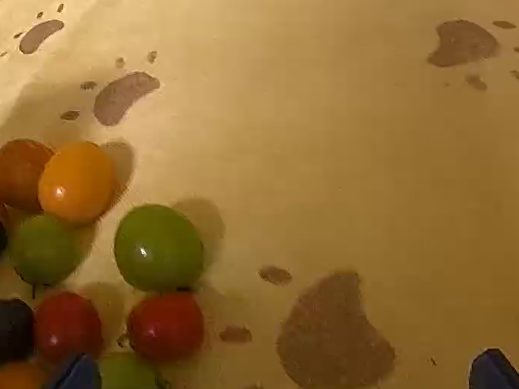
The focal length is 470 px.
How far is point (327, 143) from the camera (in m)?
0.20
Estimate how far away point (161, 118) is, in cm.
23.0
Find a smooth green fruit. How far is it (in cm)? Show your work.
Pixel: (157, 244)
Endpoints: (114, 247), (203, 247)
Size in the image = 203 - 114 = 89 px
True size: about 3.3 cm
Distance = focal length * true size / size in the image = 470 * 3.3 / 89 = 17.4 cm
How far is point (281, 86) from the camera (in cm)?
22.5
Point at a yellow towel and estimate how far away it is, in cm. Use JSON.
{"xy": [435, 134], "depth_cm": 18.6}
